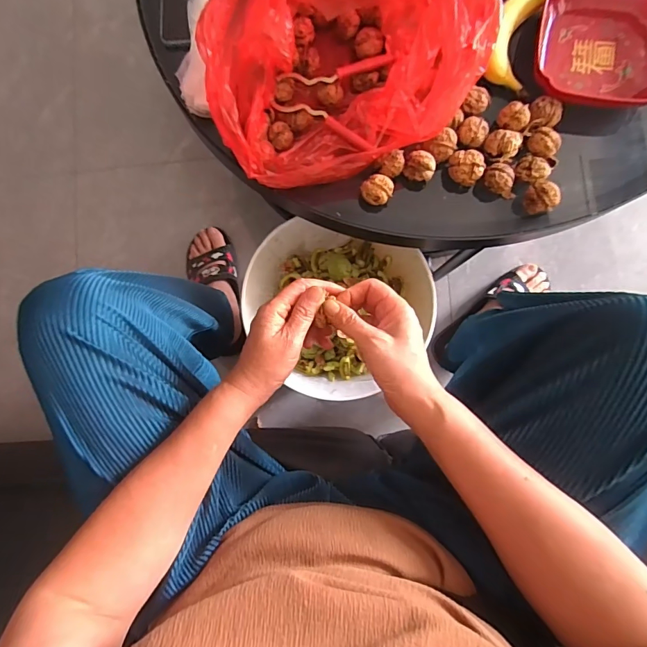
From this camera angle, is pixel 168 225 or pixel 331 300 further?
pixel 168 225

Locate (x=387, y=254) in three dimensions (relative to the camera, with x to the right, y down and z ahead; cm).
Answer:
(9.4, -10.7, 64.2)

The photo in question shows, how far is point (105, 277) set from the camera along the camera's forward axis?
1.334ft

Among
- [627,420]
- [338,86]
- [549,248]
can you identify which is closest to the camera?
[627,420]

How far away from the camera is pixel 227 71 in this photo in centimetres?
44.5

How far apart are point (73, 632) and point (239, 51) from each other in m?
0.546

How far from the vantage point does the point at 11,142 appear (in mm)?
954

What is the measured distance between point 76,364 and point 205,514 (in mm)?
188

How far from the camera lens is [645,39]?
0.524 m

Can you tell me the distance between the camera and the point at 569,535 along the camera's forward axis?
0.316 m

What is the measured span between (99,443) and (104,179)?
768 millimetres

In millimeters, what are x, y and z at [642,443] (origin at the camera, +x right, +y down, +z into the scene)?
(237, 90, 336)

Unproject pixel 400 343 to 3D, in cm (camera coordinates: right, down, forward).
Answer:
(6.5, 1.7, 36.6)

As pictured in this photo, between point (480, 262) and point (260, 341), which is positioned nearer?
point (260, 341)

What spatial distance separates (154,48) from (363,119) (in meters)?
0.320

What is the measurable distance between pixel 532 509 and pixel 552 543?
0.024 meters

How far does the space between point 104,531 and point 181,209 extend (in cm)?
73.9

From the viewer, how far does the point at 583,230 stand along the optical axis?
2.875ft

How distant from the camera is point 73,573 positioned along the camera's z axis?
0.953 ft

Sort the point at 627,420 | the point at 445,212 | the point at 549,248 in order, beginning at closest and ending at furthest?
the point at 627,420, the point at 445,212, the point at 549,248

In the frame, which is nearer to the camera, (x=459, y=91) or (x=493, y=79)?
(x=459, y=91)

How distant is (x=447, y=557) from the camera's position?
1.206 feet

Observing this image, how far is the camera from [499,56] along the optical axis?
1.684 feet
